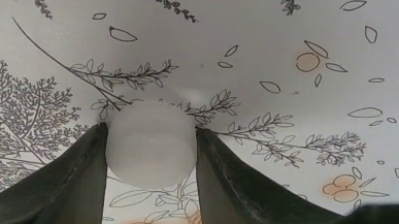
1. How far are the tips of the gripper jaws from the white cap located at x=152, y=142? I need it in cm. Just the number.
1.5
